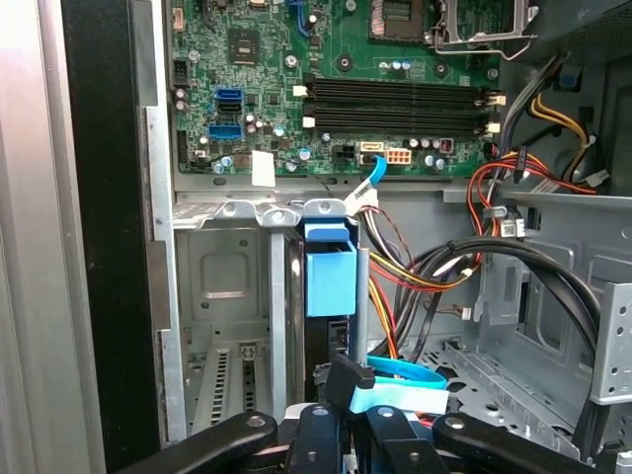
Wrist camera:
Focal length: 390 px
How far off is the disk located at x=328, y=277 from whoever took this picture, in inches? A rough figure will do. Estimated at 6 inches.
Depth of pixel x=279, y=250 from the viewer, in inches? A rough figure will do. The depth is 6 inches.
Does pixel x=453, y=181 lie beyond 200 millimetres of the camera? yep
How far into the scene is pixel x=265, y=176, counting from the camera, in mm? I'd estimate 234 millimetres.
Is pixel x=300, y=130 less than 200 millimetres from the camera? nope
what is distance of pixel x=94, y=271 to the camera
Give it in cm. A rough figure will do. 13 centimetres.
